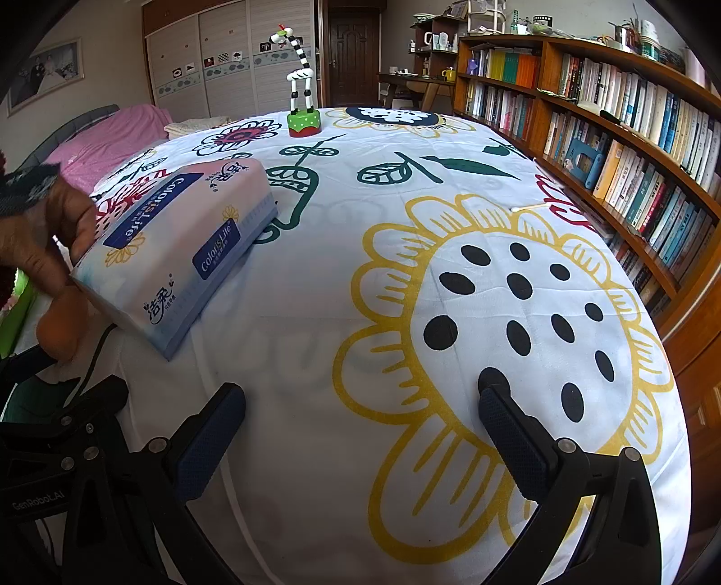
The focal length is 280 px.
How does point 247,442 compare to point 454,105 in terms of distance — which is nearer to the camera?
point 247,442

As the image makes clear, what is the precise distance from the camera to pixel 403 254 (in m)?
0.16

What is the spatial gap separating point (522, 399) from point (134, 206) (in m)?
0.24

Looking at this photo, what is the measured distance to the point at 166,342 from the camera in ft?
0.37

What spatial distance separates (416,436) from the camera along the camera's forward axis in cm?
10.0

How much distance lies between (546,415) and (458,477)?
0.171 ft

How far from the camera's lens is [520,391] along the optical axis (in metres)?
0.11

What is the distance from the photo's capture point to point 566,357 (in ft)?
0.39

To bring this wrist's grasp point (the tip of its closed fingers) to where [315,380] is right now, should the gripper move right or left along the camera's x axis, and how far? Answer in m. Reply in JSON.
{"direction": "left", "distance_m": 0.021}

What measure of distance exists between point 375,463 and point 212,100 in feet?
13.26

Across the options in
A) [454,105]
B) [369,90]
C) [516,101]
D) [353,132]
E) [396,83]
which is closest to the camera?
[353,132]

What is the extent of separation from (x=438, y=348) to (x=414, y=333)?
0.01 meters

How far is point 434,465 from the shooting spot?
93 millimetres

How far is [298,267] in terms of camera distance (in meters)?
0.16

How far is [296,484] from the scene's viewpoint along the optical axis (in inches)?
3.46

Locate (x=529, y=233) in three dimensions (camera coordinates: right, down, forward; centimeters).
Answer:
(13.2, -5.7, 18.5)

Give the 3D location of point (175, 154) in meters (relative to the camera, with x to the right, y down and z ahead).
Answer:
(-0.307, -0.250, 0.331)

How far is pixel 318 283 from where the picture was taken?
0.491 feet

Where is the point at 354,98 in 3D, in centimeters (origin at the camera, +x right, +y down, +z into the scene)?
(-10.6, -346.0, 370.3)

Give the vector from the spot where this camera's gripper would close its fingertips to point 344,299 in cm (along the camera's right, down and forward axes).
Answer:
(-0.9, -4.0, 1.4)

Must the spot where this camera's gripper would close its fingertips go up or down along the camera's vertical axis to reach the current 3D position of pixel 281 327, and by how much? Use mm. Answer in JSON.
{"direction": "up", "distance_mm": 26}

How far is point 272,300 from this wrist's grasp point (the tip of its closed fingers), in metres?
0.06

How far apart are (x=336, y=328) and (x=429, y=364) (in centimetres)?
4.7

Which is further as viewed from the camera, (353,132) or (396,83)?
(396,83)

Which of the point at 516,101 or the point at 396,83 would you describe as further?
the point at 396,83

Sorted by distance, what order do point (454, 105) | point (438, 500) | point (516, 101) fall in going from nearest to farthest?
point (438, 500) < point (516, 101) < point (454, 105)

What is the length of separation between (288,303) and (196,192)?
0.276 feet
